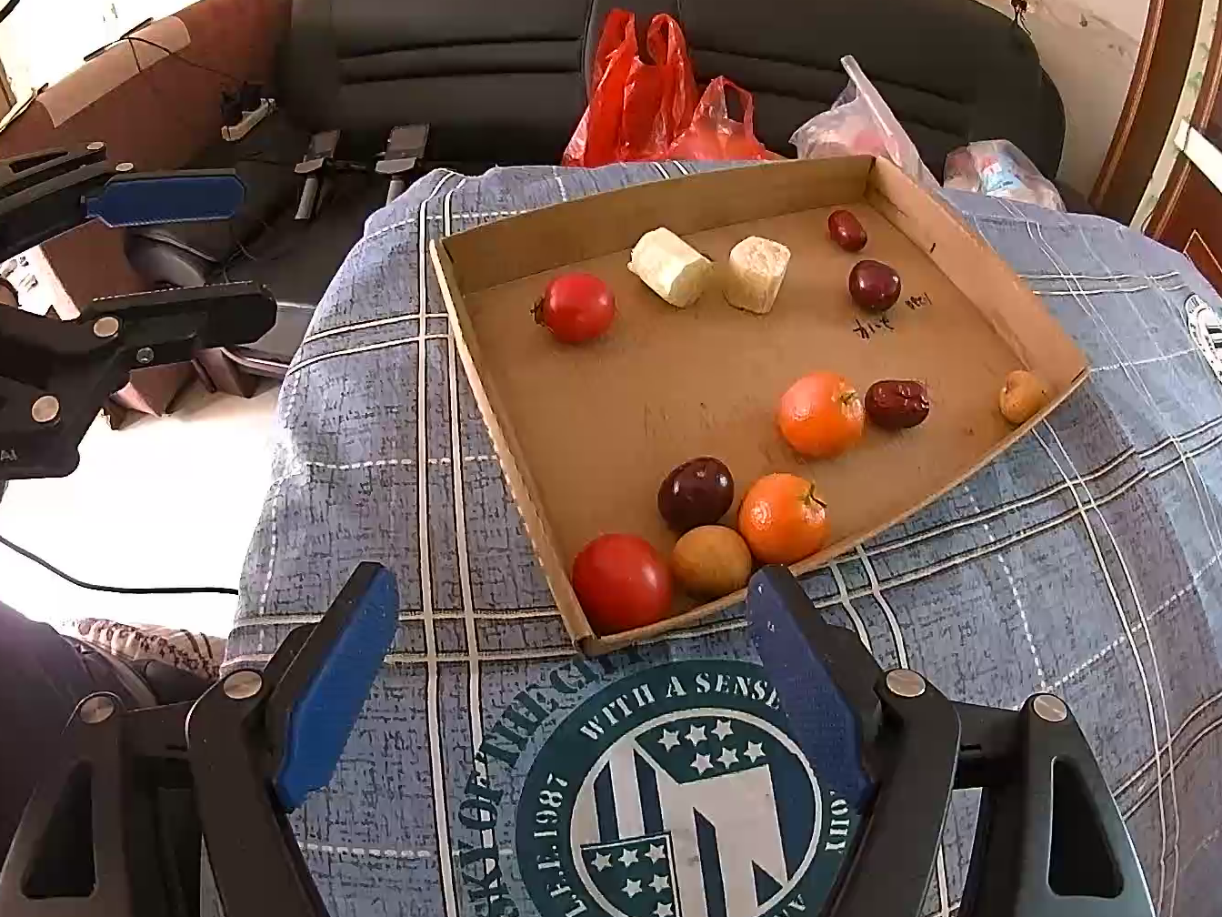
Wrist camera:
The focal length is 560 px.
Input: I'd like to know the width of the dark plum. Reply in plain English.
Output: 2.9 cm
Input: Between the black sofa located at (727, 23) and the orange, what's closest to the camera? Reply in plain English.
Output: The orange is nearer.
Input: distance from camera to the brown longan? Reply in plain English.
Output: Its depth is about 17.8 cm.
